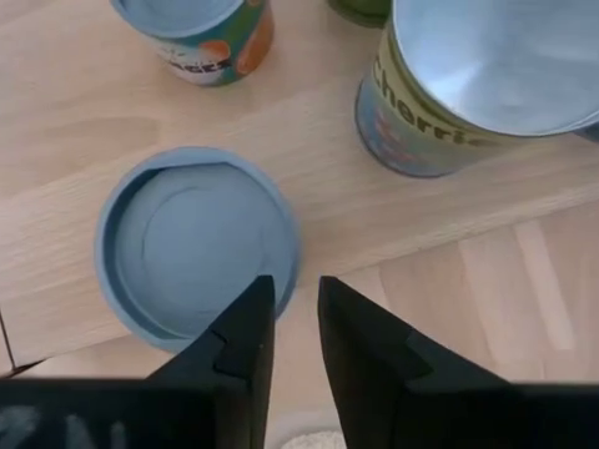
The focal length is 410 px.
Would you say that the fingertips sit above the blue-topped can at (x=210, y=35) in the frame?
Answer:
no
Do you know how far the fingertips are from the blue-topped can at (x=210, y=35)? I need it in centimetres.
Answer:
11.0 cm
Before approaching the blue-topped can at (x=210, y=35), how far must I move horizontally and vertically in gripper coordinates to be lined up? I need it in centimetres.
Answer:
2.9 cm to the left / 6.9 cm up
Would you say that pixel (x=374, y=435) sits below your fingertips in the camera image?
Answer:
yes
